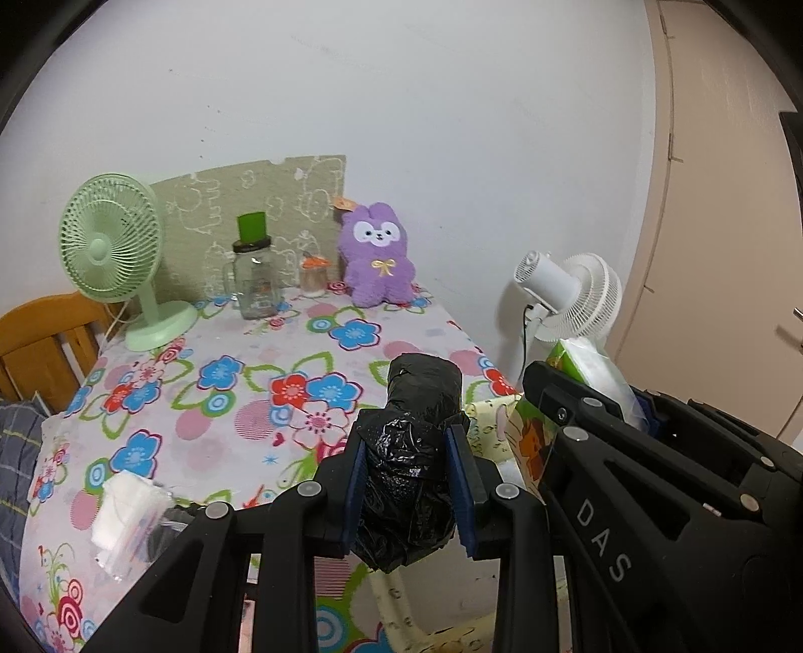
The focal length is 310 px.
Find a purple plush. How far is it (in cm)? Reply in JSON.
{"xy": [372, 243], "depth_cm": 55.5}
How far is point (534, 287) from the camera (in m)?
0.678
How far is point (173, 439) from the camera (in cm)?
28.2
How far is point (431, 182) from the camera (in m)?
0.624
